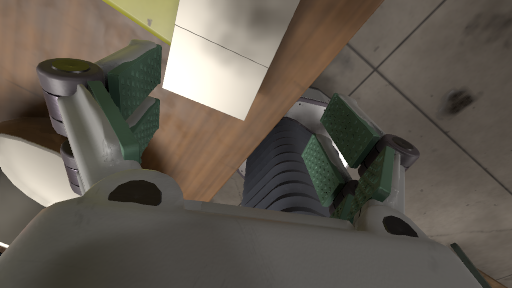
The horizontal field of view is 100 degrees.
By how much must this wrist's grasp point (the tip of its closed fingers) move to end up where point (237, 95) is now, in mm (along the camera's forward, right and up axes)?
(68, -10, 27)

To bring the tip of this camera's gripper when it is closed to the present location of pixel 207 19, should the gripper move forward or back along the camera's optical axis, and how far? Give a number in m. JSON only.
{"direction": "forward", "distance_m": 0.035}

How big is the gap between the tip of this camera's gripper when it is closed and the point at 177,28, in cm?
9.9

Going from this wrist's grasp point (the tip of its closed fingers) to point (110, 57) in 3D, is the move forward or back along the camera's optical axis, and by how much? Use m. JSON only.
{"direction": "back", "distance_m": 0.047}

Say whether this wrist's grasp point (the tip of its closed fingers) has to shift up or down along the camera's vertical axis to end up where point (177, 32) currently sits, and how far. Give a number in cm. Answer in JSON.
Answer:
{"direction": "up", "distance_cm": 7.0}

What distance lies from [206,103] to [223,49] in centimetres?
5.1

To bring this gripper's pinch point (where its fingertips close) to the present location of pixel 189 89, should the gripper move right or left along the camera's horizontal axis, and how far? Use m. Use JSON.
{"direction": "left", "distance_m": 0.053}

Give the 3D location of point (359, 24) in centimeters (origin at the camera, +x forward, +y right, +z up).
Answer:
(19.9, 9.5, 11.0)

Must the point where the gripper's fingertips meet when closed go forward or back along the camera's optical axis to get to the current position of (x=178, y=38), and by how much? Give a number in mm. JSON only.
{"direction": "forward", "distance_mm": 44}

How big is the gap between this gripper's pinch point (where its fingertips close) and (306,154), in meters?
0.053

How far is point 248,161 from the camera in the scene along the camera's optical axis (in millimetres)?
965

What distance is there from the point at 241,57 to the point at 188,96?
60 millimetres

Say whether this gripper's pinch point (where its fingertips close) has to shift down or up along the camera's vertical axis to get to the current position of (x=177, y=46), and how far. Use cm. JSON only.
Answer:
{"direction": "up", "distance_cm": 6.2}

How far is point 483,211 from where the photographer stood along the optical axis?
159.7 cm

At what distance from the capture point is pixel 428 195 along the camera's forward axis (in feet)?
5.006

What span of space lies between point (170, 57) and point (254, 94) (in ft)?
0.250

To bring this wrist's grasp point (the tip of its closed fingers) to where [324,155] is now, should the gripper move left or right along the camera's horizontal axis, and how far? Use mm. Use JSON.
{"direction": "right", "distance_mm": 47}

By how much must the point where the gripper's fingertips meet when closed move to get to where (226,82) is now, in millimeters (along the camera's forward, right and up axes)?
(62, -19, 37)

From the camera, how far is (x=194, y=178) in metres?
0.313

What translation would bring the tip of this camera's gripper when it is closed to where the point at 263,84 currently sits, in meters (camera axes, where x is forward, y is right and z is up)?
(0.105, 0.015, 0.047)
